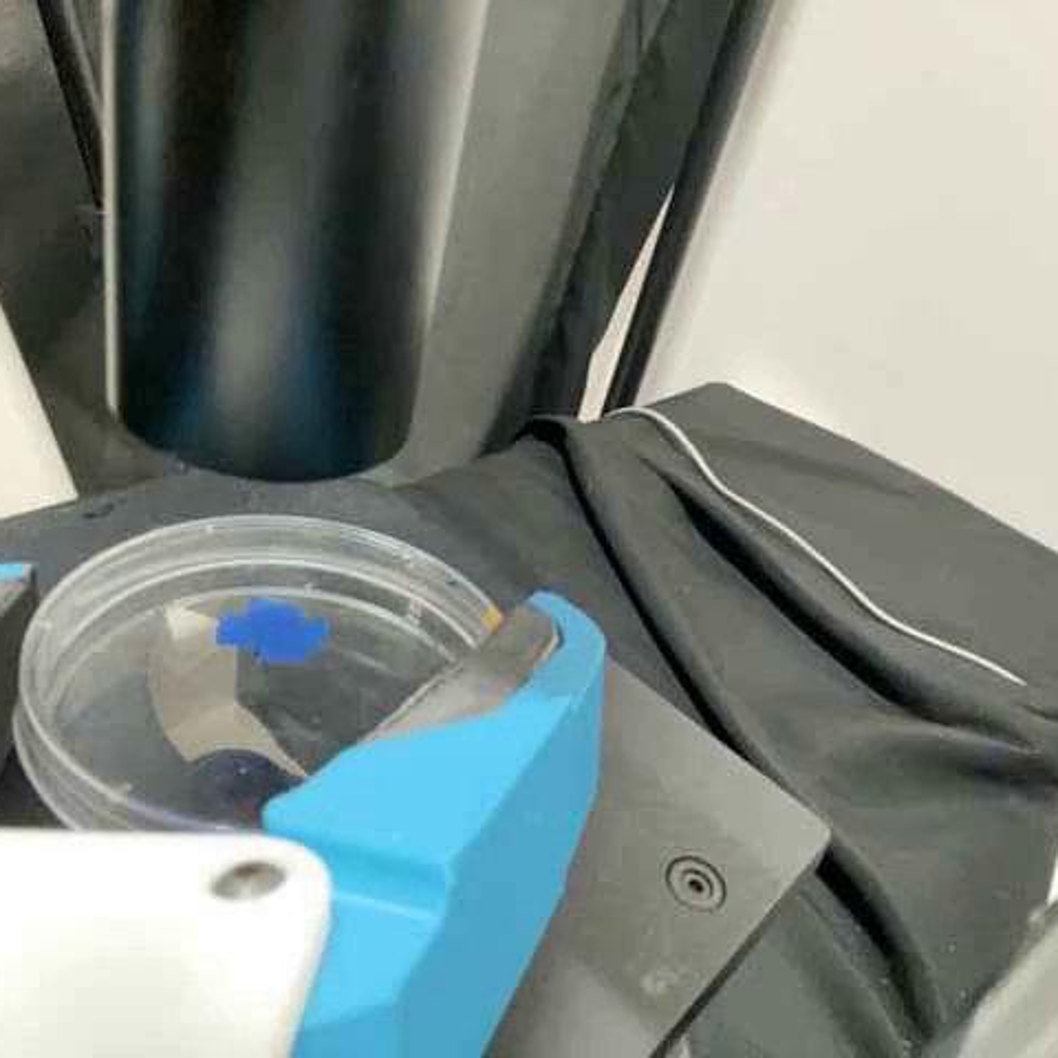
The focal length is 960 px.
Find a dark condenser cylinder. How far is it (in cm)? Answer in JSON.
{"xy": [283, 133], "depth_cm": 10.9}
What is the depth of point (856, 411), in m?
0.889
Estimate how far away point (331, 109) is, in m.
0.109
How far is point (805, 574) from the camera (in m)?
0.655
